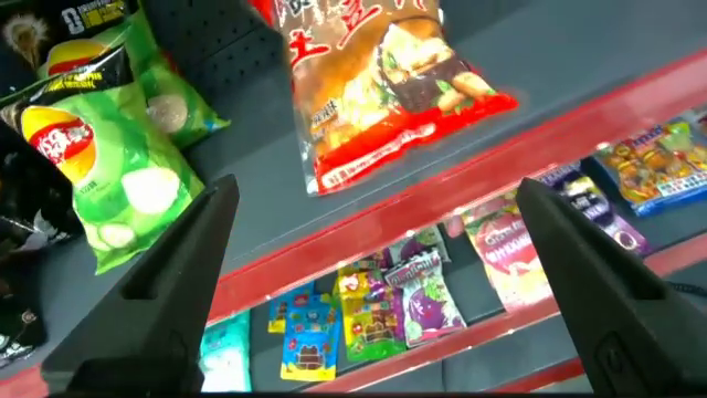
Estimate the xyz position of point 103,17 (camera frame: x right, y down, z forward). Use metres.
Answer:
(-0.258, -0.199, 0.379)

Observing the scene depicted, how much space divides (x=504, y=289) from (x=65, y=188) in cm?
66.1

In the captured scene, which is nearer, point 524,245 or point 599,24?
point 599,24

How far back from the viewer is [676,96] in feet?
0.87

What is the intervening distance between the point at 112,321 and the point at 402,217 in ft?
0.79

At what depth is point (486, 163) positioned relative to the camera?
10.90 inches

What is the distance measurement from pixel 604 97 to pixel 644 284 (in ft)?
0.77

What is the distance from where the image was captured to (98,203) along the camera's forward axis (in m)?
0.35

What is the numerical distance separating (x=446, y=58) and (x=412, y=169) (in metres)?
0.09

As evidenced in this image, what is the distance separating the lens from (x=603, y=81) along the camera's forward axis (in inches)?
10.73

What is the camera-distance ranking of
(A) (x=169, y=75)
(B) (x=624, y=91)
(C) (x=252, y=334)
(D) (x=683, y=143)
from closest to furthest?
(B) (x=624, y=91) → (A) (x=169, y=75) → (D) (x=683, y=143) → (C) (x=252, y=334)

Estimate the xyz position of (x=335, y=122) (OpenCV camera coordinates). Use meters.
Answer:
(-0.014, -0.072, 0.307)

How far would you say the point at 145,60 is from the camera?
409 millimetres

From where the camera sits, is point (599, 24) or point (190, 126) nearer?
point (599, 24)

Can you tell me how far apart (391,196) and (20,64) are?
44.9 centimetres

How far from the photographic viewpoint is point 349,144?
30.5cm

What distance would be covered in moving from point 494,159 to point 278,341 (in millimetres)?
592

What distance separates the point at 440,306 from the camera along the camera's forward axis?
620 millimetres

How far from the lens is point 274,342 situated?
2.378 feet

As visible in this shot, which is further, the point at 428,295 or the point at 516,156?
the point at 428,295

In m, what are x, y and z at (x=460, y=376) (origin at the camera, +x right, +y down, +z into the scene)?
(0.268, 0.417, 0.907)

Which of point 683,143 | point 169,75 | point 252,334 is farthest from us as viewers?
point 252,334

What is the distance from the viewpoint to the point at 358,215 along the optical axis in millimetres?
297
